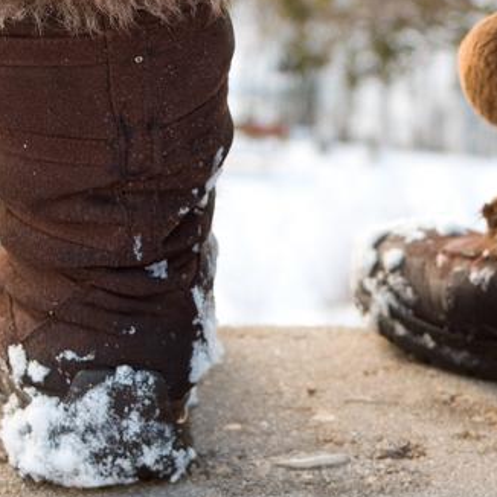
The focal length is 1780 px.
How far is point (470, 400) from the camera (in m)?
0.897
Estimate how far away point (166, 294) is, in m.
0.792
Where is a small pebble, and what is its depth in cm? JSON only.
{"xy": [314, 461], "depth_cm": 81.6}
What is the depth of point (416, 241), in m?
0.968
